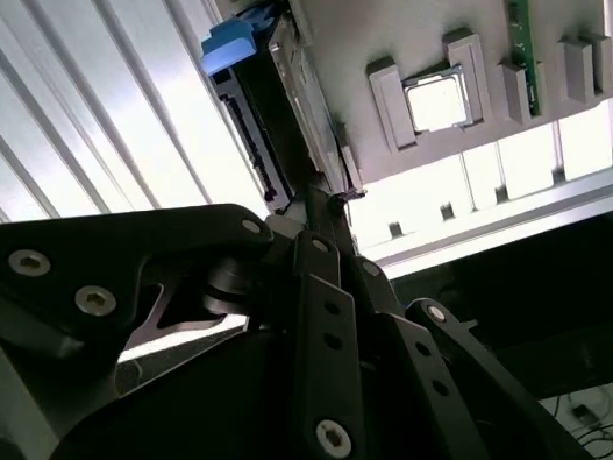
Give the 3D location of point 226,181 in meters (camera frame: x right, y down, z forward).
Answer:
(-0.058, -0.035, 0.332)

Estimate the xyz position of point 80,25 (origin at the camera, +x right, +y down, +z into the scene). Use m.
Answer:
(-0.139, -0.126, 0.278)

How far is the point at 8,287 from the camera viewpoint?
65 millimetres

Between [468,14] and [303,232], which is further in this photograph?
[468,14]

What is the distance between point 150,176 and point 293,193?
7.78 inches

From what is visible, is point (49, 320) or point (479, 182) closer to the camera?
point (49, 320)

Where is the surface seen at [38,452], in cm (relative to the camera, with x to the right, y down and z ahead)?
(-3.9, 3.3, 6.4)

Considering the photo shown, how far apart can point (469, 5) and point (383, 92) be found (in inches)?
2.61

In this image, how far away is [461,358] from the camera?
0.109m

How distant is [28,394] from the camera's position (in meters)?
0.064

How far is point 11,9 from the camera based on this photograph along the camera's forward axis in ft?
0.893

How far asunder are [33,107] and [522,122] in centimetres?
31.5

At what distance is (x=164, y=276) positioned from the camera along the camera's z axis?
9.4 cm

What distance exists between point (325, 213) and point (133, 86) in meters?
0.212

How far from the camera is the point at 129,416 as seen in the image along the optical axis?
0.198 ft

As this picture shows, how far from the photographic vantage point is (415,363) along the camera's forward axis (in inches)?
3.46

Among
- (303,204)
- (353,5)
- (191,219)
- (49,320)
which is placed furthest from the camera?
(353,5)

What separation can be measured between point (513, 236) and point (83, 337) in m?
0.348

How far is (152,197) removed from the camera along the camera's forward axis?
33.8 cm

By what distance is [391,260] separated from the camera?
0.370 metres

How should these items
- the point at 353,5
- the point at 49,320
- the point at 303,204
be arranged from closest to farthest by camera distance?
the point at 49,320 → the point at 303,204 → the point at 353,5

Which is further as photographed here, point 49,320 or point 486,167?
point 486,167

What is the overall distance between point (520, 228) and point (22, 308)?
13.89 inches
